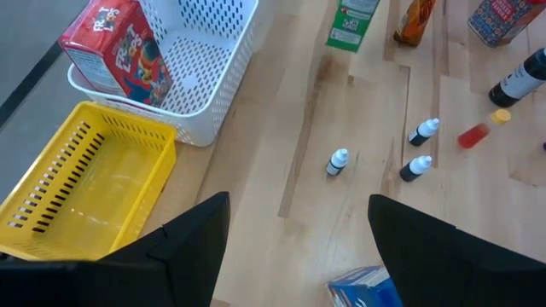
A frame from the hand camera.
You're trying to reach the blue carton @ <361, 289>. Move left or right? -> Right.
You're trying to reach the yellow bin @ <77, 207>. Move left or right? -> Left.
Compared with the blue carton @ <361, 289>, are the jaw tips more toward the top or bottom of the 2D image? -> Top.
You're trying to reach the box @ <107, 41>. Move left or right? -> Left.
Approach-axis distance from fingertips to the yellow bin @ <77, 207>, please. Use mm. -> 162mm.
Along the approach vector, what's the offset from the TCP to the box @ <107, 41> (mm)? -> 158mm.
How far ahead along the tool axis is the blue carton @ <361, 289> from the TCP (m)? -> 0.050m.
